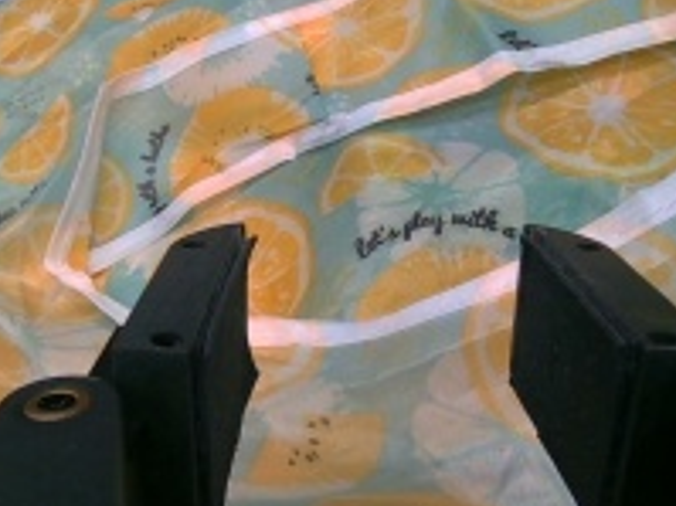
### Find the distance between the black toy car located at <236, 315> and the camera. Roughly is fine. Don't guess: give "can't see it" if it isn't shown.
can't see it

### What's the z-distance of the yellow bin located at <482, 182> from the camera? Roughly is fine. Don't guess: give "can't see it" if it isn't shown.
can't see it

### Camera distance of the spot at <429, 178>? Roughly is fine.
192 mm

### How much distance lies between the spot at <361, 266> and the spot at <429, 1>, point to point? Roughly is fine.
88 mm

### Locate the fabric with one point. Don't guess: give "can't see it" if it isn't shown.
<565, 96>

